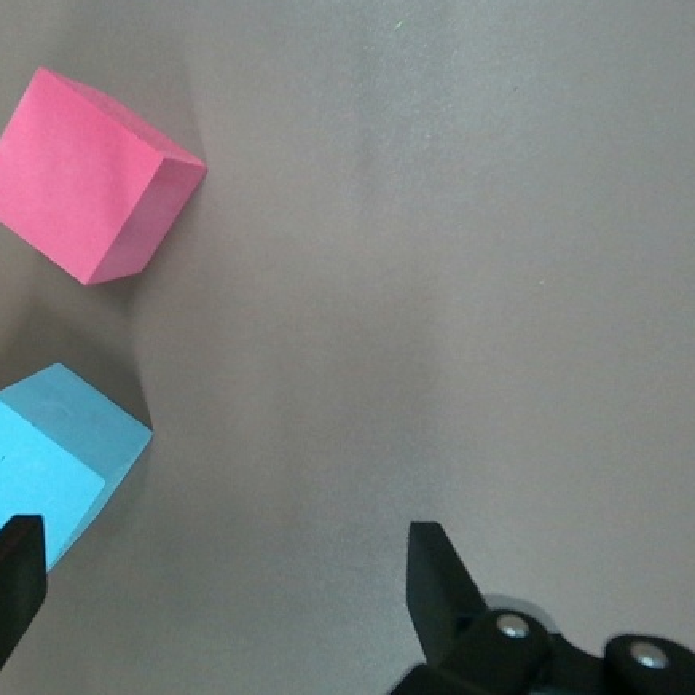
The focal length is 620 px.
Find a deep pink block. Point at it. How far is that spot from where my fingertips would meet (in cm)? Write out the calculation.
Where the fingertips would meet: pixel (227, 552), depth ≈ 16.4 cm
Deep pink block: pixel (88, 172), depth ≈ 23.3 cm
Ahead = object depth - fingertip depth = 23.3 - 16.4 = 6.9 cm
Right of the fingertips ≈ -5.7 cm
Down from the fingertips ≈ -11.8 cm
Total distance = sqrt(ahead^2 + right^2 + down^2) = sqrt(6.9^2 + (-5.7)^2 + (-11.8)^2) = 14.8 cm
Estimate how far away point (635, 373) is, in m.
0.271
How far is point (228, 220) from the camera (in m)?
0.288
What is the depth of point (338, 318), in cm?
28.7
